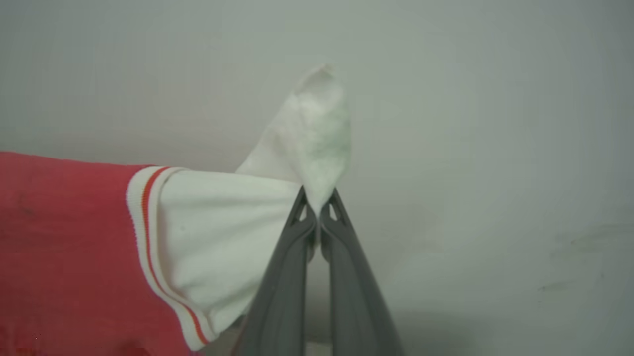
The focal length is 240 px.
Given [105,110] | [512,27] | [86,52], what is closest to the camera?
[512,27]

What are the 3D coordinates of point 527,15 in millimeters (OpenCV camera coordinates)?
(175, -131, 187)

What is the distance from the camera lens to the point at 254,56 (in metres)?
0.218

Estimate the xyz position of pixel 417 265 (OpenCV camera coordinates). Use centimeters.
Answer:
(14.7, 13.1, 34.5)

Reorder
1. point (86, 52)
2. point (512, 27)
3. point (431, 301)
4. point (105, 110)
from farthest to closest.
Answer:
point (431, 301) > point (105, 110) > point (86, 52) > point (512, 27)

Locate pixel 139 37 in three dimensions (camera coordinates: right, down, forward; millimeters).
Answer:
(-161, -126, 215)

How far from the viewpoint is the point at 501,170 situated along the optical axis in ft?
0.853

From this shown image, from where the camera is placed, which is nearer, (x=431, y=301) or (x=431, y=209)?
(x=431, y=209)

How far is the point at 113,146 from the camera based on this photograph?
274 mm

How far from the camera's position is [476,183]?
270 millimetres

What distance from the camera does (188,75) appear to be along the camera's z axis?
9.05 inches

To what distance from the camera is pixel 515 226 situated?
29.8 cm

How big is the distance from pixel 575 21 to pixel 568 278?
367mm

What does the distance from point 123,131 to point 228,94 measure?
0.443 ft

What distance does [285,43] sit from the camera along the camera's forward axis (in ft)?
0.694

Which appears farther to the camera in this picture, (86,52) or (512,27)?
(86,52)

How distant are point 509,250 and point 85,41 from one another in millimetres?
546

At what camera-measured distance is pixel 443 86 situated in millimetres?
221

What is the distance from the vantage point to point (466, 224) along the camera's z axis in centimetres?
30.1

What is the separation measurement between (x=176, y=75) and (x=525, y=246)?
1.539 feet

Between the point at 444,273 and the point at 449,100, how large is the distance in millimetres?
257

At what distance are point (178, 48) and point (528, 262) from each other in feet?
1.655

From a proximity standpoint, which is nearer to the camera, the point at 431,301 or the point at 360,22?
the point at 360,22
